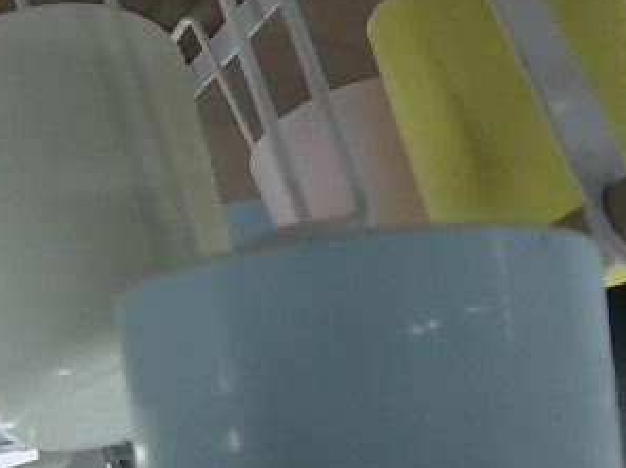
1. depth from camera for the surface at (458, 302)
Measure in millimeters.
122 mm
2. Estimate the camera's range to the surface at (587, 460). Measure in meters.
0.132 m
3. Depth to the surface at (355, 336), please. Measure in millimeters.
120 mm
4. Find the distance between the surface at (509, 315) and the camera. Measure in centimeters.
12.5 cm
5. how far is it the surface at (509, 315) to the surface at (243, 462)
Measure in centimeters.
3.8 cm
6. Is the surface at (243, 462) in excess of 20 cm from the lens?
no
